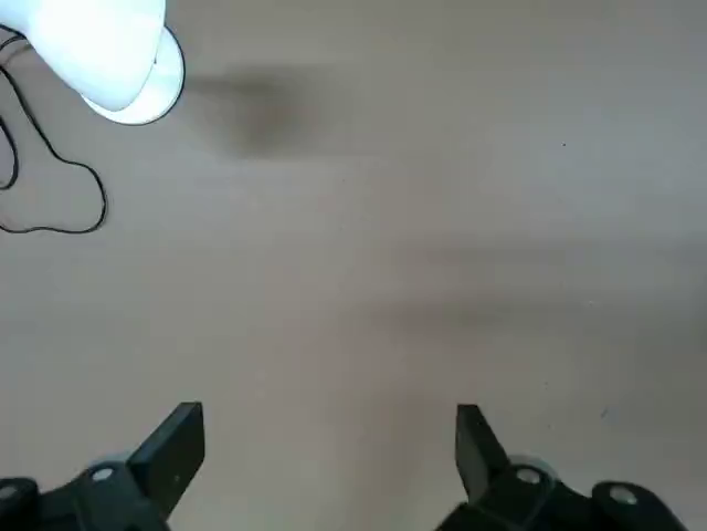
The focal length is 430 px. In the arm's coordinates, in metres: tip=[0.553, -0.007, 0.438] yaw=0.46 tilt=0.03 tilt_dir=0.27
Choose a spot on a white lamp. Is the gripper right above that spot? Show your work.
White lamp: at (109, 56)
Going straight down, the gripper lands at: (346, 266)
Error right in the picture ≈ -0.152 m
Error up in the picture ≈ 0.177 m
Picture right, in the arm's axes = (cos(yaw), sin(yaw)) = (cos(0.46), sin(0.46)) = (0.896, 0.444)
Picture up, in the arm's axes = (-sin(yaw), cos(yaw)) = (-0.444, 0.896)
Move = error right × picture right + error up × picture up = -0.152 × (0.896, 0.444) + 0.177 × (-0.444, 0.896) = (-0.215, 0.091) m
Goal = tip + move = (0.553, -0.007) + (-0.215, 0.091) = (0.338, 0.084) m
Distance to move = √((-0.215)² + 0.091²) = 0.233 m
Lined up (within 0.02 m)? 0.233 ≥ 0.02, so no
